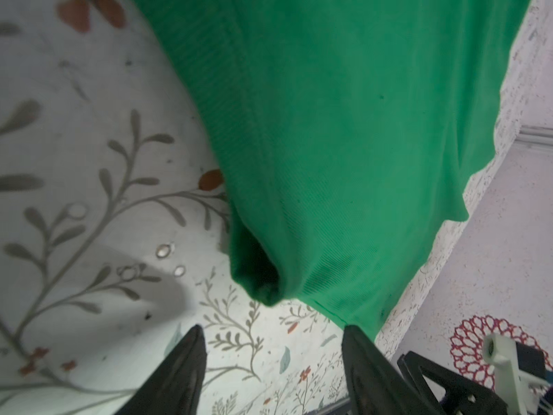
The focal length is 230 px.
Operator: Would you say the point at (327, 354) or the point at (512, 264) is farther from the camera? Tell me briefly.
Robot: The point at (512, 264), I'd say.
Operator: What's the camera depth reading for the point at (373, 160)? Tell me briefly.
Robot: Approximately 144 millimetres.
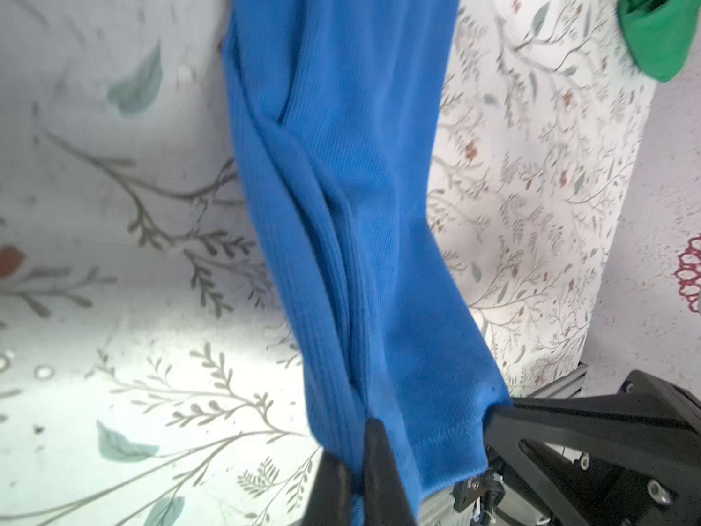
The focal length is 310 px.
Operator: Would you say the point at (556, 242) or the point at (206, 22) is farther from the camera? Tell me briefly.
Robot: The point at (556, 242), I'd say.
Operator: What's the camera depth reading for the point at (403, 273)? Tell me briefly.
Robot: Approximately 183 millimetres.
